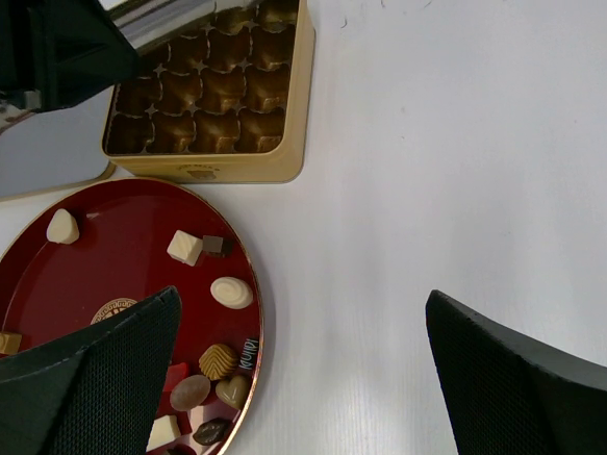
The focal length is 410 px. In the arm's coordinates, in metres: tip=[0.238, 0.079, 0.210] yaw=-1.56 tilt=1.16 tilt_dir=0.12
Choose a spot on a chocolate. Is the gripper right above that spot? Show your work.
Chocolate: at (210, 432)
Where the gripper would land: (364, 334)
Error right in the picture ≈ -0.125 m
Error up in the picture ≈ -0.079 m
Picture right, in the arm's axes = (cos(yaw), sin(yaw)) = (cos(-1.56), sin(-1.56)) = (0.011, -1.000)
Picture up, in the arm's axes = (-sin(yaw), cos(yaw)) = (1.000, 0.011)
Move = error right × picture right + error up × picture up = -0.125 × (0.011, -1.000) + (-0.079) × (1.000, 0.011) = (-0.080, 0.124) m
Goal = tip + move = (0.238, 0.079) + (-0.080, 0.124) = (0.158, 0.203) m
Length of the move = √((-0.080)² + 0.124²) = 0.148 m
Lined up (within 0.02 m)? 0.148 ≥ 0.02, so no
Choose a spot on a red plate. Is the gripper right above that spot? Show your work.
Red plate: at (47, 291)
Where the gripper would land: (364, 334)
Error right in the picture ≈ -0.321 m
Error up in the picture ≈ 0.045 m
Picture right, in the arm's axes = (cos(yaw), sin(yaw)) = (cos(-1.56), sin(-1.56)) = (0.011, -1.000)
Picture up, in the arm's axes = (-sin(yaw), cos(yaw)) = (1.000, 0.011)
Move = error right × picture right + error up × picture up = -0.321 × (0.011, -1.000) + 0.045 × (1.000, 0.011) = (0.041, 0.321) m
Goal = tip + move = (0.238, 0.079) + (0.041, 0.321) = (0.279, 0.400) m
Length of the move = √(0.041² + 0.321²) = 0.324 m
Lined up (within 0.02 m)? 0.324 ≥ 0.02, so no
